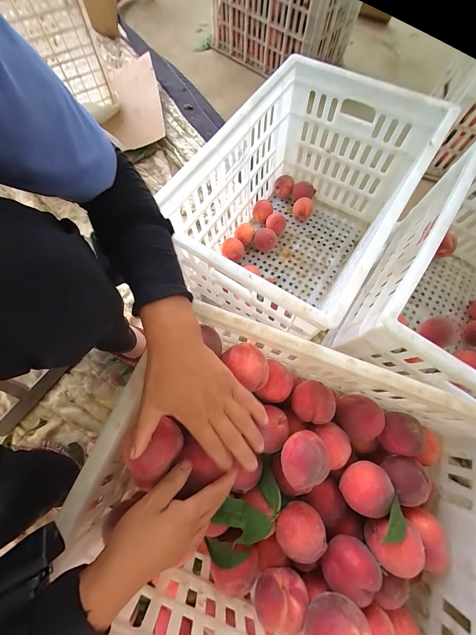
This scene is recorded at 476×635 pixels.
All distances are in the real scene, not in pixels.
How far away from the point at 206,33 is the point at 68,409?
54.94 inches

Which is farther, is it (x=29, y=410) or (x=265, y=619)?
(x=29, y=410)

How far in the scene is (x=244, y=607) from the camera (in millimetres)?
334

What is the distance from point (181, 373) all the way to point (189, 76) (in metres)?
1.36

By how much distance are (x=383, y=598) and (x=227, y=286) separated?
48.6 cm

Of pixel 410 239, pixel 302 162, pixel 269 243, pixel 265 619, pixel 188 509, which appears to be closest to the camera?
pixel 188 509

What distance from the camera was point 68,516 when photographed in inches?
9.65

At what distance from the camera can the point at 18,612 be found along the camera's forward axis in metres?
0.19

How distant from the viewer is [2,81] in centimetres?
14.8

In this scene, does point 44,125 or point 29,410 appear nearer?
point 44,125

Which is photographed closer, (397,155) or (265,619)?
(265,619)

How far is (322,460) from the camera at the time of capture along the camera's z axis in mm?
317

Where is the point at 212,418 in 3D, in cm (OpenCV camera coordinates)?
(-2.6, 10.7, 25.8)

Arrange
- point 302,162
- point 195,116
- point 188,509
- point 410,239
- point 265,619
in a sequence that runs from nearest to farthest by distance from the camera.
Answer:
point 188,509 → point 265,619 → point 410,239 → point 302,162 → point 195,116

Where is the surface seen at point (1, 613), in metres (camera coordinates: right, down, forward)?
(-0.183, 0.229, 0.190)

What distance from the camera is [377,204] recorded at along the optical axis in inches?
26.19

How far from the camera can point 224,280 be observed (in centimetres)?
42.1

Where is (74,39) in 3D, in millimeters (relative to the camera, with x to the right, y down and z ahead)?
(-440, -748, 658)

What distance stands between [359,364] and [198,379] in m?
0.21

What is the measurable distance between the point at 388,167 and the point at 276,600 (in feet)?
2.70

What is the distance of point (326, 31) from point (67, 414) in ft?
5.14

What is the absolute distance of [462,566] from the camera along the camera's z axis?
325 millimetres

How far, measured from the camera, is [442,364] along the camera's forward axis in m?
0.33
